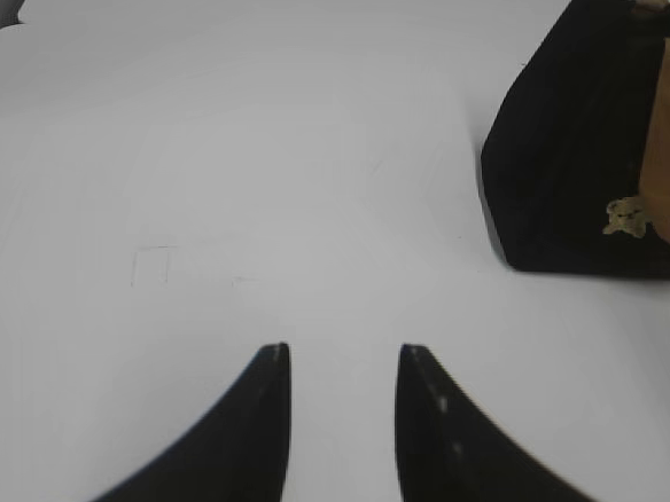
What's the range from the camera to the bag near x=586, y=148 (centimeters)? -> 28.7 centimeters.
Is point x=571, y=51 farther from the camera than point x=243, y=470? (Y/N) -> Y.
How far is point x=302, y=399 from me, looking through this camera (centimeters)? -> 28.9 centimeters.
Distance from camera: which is greater, point x=233, y=365 or point x=641, y=68? -> Point x=233, y=365.
Can you see whether point x=537, y=103 or point x=599, y=77 is farther from the camera? -> Point x=537, y=103.
